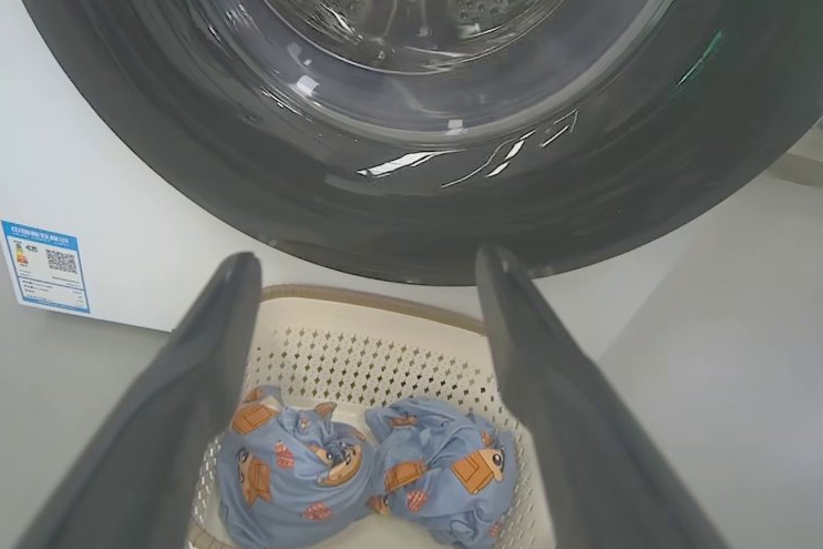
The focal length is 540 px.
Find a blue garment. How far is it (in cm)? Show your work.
Location: (445, 479)
Edge pixels: (409, 519), (463, 414)
Span in pixels = √((463 − 409)² + (519 − 414)²) = 118 px
Real span ≈ 9.5 cm
Depth = focal length × real span / span in pixels = 540 × 9.5 / 118 = 43.5 cm
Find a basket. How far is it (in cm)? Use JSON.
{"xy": [352, 348], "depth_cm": 53.1}
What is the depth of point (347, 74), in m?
0.412
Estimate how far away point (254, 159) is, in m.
0.385
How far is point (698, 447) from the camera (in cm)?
64.1
